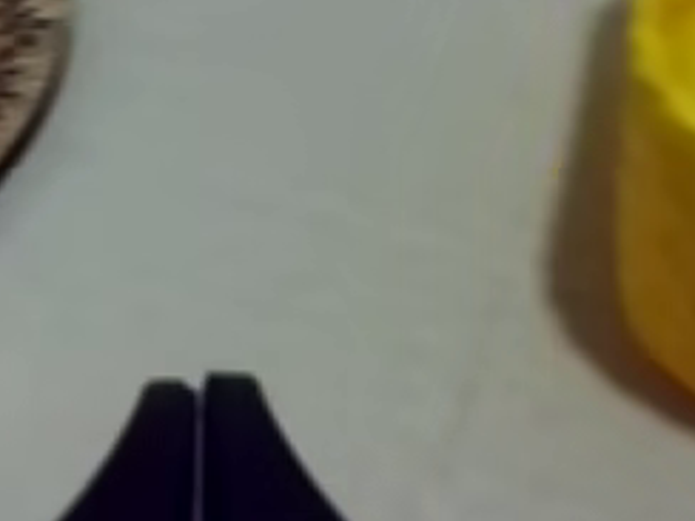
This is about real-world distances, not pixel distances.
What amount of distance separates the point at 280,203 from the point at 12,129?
0.089m

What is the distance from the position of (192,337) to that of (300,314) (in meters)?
0.033

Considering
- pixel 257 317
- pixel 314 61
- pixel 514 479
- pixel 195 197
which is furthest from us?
pixel 314 61

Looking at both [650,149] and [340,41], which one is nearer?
[650,149]

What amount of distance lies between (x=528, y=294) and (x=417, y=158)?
2.50 inches

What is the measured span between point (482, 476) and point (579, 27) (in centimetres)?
20.8

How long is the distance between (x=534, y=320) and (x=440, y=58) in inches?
4.64

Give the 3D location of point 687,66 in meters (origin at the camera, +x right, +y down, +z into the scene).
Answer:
(0.130, -0.071, 0.403)

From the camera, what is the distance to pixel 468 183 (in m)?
0.368

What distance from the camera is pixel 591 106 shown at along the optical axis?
0.400 metres

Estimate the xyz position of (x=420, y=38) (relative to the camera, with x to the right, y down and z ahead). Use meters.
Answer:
(0.028, -0.083, 0.412)

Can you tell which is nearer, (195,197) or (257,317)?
(257,317)

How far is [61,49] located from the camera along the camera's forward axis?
1.221ft

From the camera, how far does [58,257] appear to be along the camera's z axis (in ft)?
1.067

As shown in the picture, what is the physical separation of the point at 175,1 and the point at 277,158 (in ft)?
0.287

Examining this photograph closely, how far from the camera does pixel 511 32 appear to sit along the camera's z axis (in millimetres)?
421

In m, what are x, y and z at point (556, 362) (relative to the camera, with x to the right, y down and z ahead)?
(0.062, 0.031, 0.326)

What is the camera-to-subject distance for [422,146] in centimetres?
37.5

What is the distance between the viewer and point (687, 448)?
0.313m

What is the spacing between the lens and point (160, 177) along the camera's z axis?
1.151 feet

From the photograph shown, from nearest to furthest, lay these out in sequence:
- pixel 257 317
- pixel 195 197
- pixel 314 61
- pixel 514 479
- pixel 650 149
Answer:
pixel 650 149, pixel 514 479, pixel 257 317, pixel 195 197, pixel 314 61

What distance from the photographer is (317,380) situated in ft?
1.021
